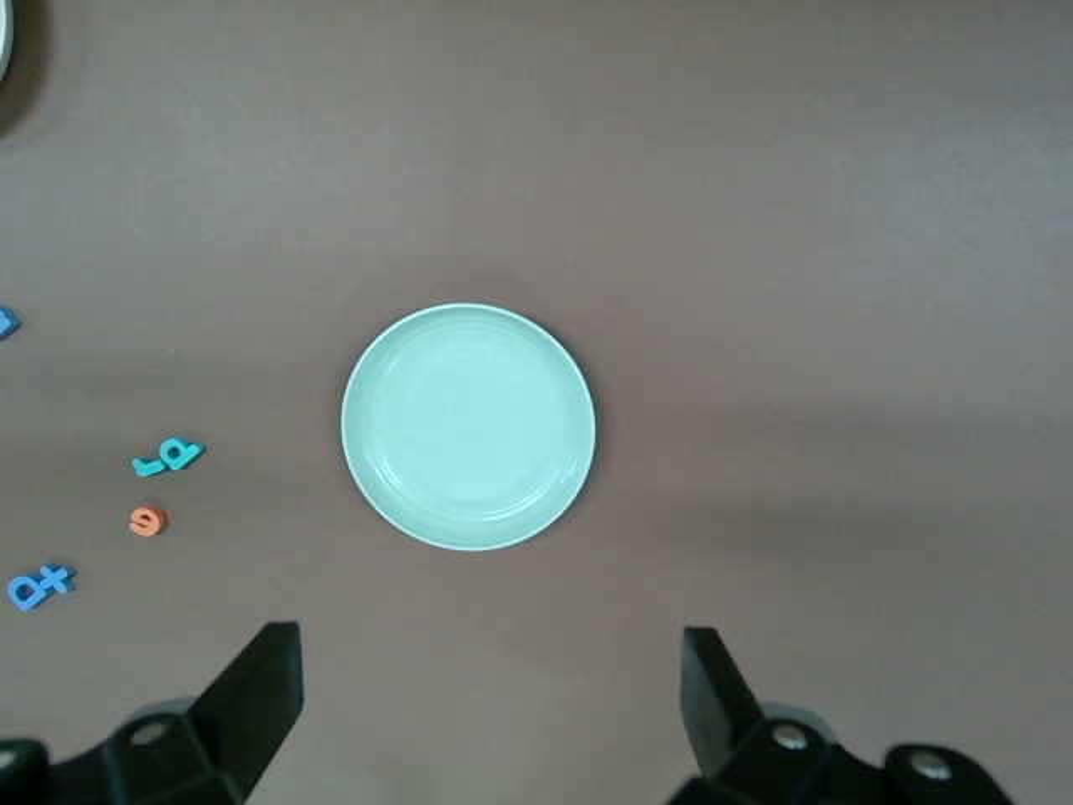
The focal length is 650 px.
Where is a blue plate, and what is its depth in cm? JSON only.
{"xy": [466, 406], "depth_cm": 51.9}
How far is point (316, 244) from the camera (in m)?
0.504
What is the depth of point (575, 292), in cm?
50.2
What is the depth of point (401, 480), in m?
0.533
